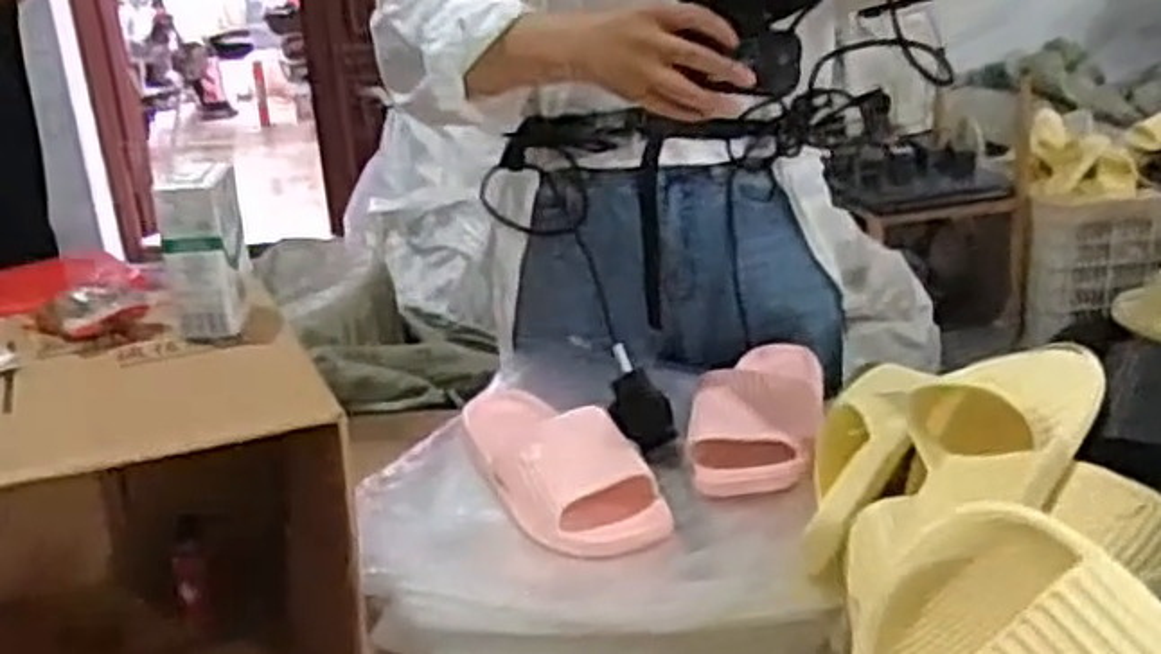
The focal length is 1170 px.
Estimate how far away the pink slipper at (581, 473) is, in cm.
101.2
